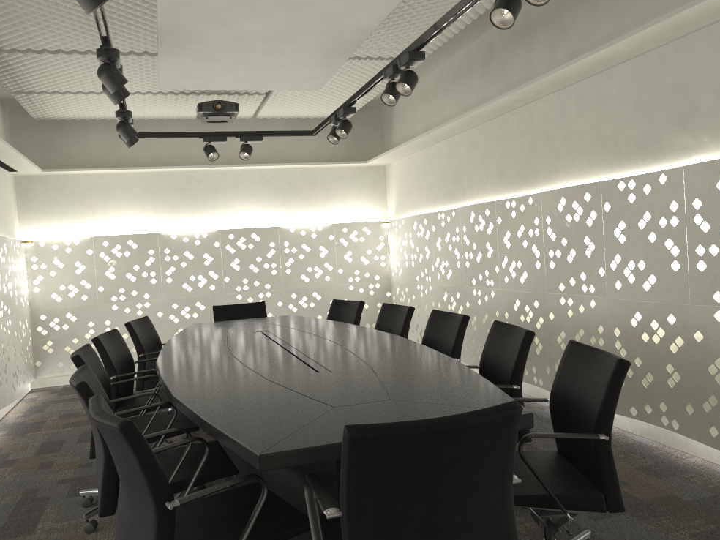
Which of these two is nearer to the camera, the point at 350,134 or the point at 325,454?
the point at 325,454

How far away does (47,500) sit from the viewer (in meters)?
3.15

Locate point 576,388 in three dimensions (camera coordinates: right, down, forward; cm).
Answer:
(71, 39, 213)

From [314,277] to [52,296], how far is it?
2.54 m

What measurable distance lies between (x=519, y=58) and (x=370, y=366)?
9.26ft

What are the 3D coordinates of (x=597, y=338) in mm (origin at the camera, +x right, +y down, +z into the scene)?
(1368, 394, 3747)

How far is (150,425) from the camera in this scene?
2.93 metres

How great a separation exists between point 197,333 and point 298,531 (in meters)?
2.54

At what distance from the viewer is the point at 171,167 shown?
6281mm

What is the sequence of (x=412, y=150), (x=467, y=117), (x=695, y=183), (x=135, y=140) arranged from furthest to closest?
(x=412, y=150), (x=467, y=117), (x=135, y=140), (x=695, y=183)

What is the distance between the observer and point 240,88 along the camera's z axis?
13.1 ft

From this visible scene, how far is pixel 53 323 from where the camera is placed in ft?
20.4

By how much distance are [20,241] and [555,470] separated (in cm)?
543

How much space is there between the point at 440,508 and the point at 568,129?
10.2ft

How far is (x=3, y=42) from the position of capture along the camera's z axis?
152 inches

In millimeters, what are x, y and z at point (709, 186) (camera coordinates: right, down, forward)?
(1554, -370, 2898)

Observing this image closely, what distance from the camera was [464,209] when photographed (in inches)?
206

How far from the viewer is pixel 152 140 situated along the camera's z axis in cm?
645

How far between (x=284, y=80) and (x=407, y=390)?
2398 millimetres

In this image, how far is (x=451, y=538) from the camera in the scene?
145 centimetres

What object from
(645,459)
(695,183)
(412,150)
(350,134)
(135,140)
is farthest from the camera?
(350,134)

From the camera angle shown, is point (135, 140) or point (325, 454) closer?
point (325, 454)

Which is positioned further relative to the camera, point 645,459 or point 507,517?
point 645,459
